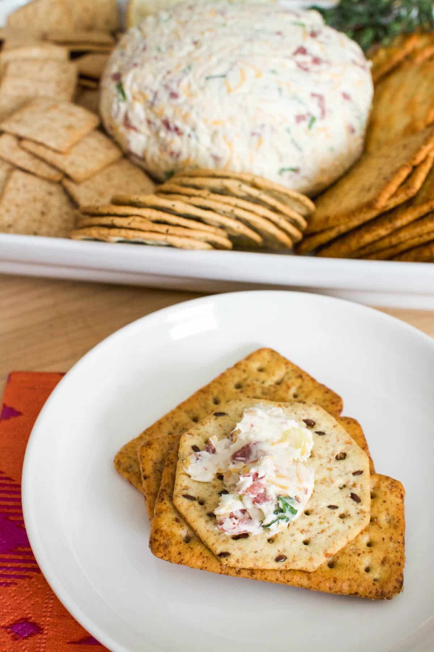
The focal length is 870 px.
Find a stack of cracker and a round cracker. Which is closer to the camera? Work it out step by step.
Stack of cracker: pixel (300, 546), depth ≈ 21.9 cm
Round cracker: pixel (153, 228), depth ≈ 28.7 cm
Compare the depths: 21.9 < 28.7
Closer: stack of cracker
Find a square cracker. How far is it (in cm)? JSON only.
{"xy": [332, 576], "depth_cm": 21.7}
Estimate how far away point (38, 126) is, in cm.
36.0
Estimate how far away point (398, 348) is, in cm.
27.7
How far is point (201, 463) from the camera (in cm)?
23.3
